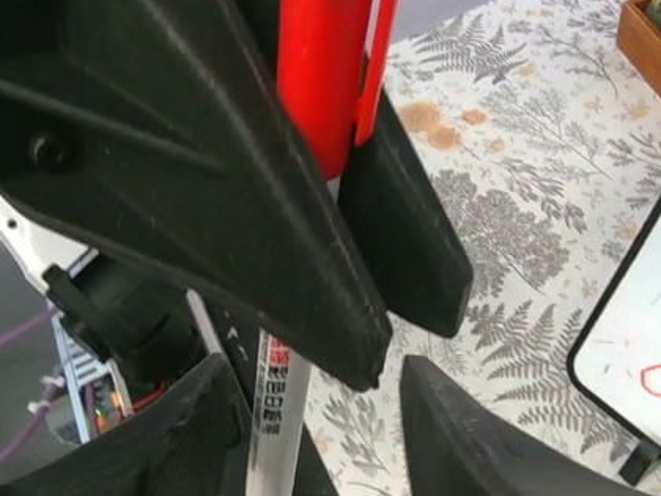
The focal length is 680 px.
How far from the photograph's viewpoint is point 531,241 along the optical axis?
56.3 centimetres

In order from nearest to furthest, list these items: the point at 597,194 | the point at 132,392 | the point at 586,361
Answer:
the point at 586,361, the point at 132,392, the point at 597,194

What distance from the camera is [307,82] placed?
0.087 metres

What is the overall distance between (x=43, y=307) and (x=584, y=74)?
558mm

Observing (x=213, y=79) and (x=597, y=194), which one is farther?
(x=597, y=194)

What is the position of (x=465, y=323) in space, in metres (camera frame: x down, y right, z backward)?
(0.059, 0.104, -0.526)

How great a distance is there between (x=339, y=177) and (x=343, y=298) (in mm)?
18

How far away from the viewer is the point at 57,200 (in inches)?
4.76

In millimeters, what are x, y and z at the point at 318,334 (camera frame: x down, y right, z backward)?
(13, -2, -99)

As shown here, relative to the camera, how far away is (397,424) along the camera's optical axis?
0.359 feet

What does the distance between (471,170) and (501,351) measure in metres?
0.188

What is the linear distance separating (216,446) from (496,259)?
489 mm

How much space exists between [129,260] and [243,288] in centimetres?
2.3

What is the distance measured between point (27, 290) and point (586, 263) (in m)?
0.494

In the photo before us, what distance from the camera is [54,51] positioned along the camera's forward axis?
11.5 centimetres

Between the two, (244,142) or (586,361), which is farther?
(586,361)

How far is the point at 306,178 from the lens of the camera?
3.58 inches

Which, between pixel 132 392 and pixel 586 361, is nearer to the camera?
pixel 586 361

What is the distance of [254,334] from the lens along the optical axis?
0.555 metres

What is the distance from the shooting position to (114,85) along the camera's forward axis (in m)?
0.108

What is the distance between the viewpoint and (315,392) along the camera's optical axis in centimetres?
51.1

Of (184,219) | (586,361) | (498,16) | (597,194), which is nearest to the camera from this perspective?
(184,219)

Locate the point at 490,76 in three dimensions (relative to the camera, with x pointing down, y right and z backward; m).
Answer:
(-0.171, 0.160, -0.696)
